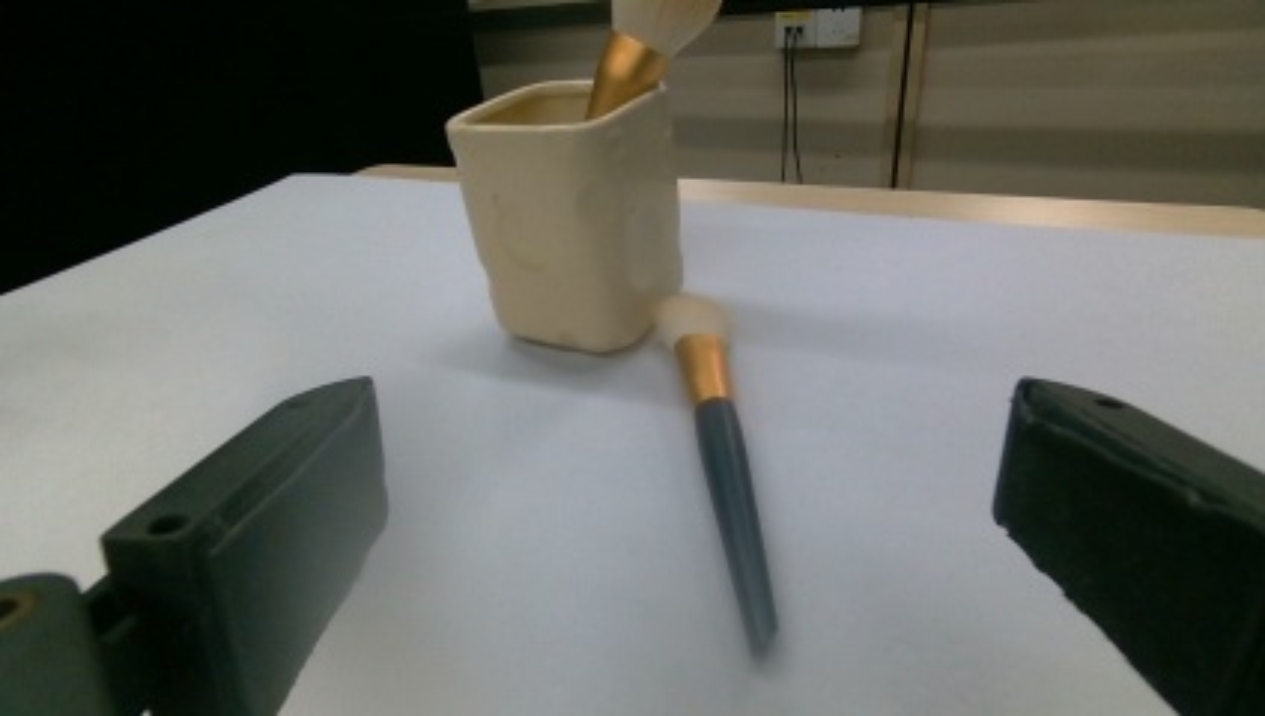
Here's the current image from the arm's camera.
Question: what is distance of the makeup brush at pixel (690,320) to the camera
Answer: 0.292 m.

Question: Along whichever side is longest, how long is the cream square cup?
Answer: 0.137 m end to end.

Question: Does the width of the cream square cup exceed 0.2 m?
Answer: No.

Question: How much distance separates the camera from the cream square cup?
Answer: It's about 0.256 m away.

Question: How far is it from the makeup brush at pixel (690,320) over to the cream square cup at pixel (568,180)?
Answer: Around 0.083 m, point to point.

